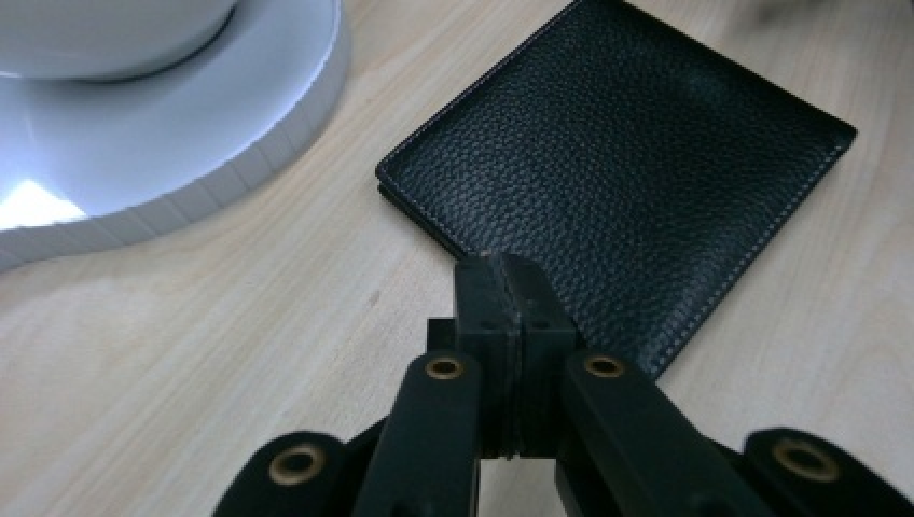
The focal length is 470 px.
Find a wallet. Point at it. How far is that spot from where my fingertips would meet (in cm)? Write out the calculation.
Where the fingertips would meet: pixel (497, 289), depth ≈ 11.4 cm
Wallet: pixel (619, 162), depth ≈ 14.3 cm
Forward = object depth − fingertip depth = 14.3 − 11.4 = 2.9 cm
Right of the fingertips ≈ 4.0 cm
Down from the fingertips ≈ -3.7 cm
Straight-line distance = √(forward² + right² + down²) = √(2.9² + 4.0² + (-3.7)²) = 6.2 cm
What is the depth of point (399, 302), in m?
0.135
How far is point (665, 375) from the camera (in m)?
0.123
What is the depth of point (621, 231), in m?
0.133
